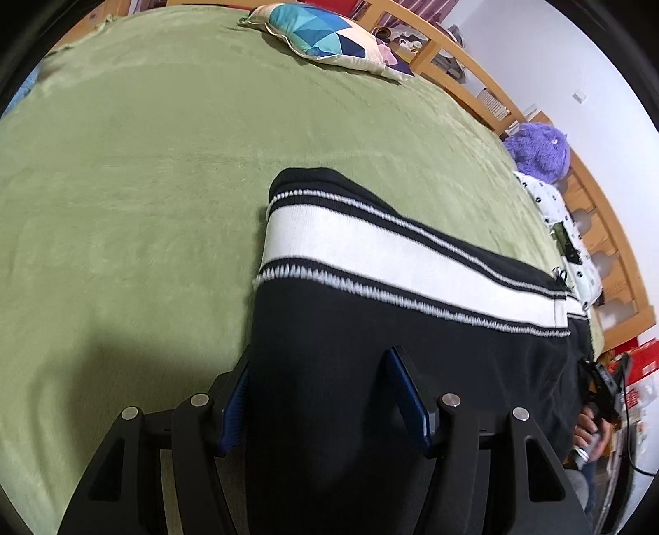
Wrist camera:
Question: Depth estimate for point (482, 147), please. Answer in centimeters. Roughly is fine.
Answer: 61 cm.

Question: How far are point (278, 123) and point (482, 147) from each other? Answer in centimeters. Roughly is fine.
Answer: 76 cm.

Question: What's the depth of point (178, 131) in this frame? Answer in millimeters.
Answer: 137 mm.

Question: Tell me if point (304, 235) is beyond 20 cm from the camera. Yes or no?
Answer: No.

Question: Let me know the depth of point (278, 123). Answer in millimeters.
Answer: 184 mm.

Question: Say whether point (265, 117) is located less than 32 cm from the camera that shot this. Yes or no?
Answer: Yes.

